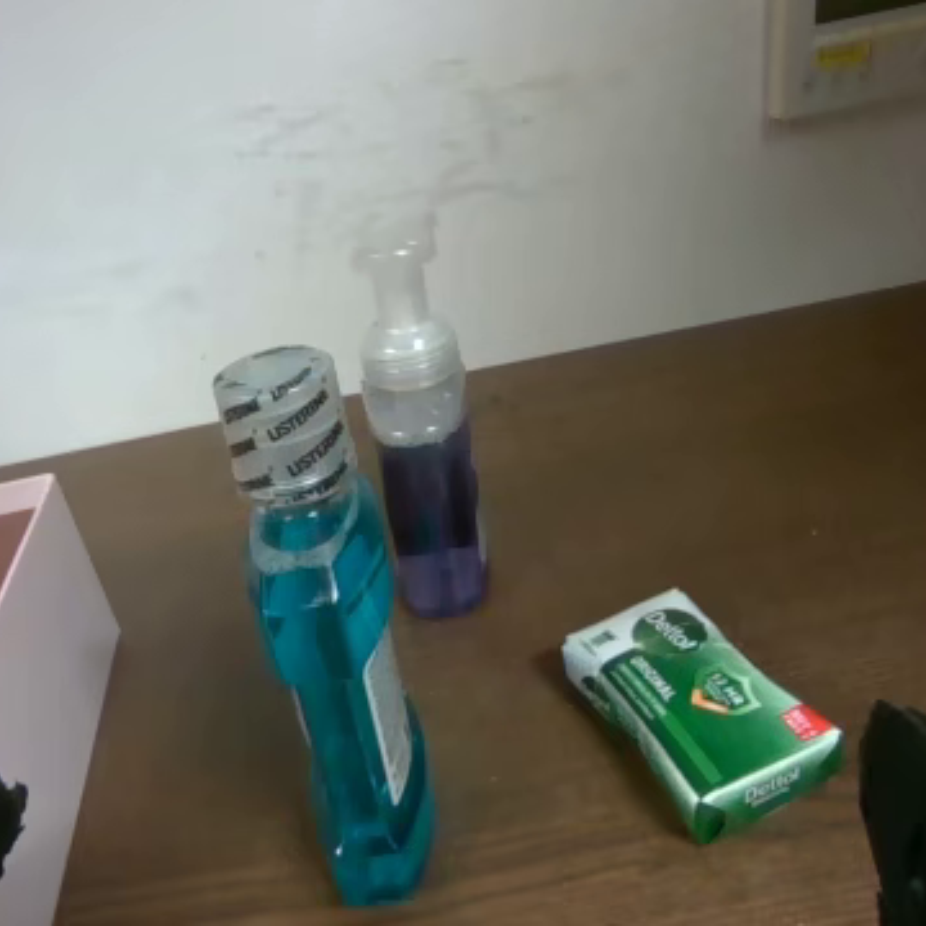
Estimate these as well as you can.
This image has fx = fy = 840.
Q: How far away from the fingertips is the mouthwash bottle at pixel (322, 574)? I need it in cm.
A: Roughly 11.9 centimetres.
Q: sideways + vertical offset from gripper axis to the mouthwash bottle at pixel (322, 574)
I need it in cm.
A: 1.8 centimetres left, then 4.4 centimetres down.
